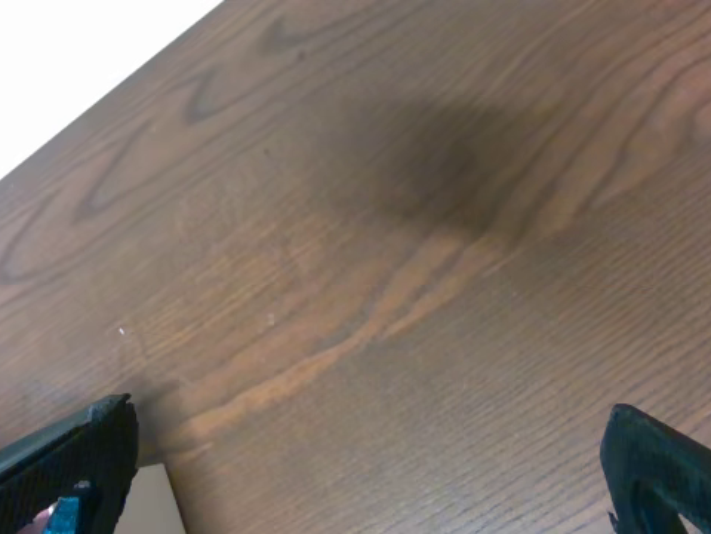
(1) At what distance from the camera does pixel (77, 235) appear (inches)?
Solution: 17.1 in.
(2) Camera distance of pixel (301, 122) (inches)?
Solution: 14.9 in.
(3) farther from camera: pixel (211, 410) than pixel (95, 180)? Yes or no?
Solution: No.
(4) Which sits further from the lens, pixel (556, 460) or pixel (74, 350)?
Solution: Pixel (74, 350).
(5) Judge whether pixel (113, 246) lies more than 9.6 in away from the camera. Yes or no?
Solution: Yes.
(6) Quick check: how far is pixel (113, 246) from pixel (211, 410) (inches)?
Solution: 6.9 in.
(7) distance pixel (301, 122) and pixel (95, 180)
[inches]
Solution: 8.3 in.
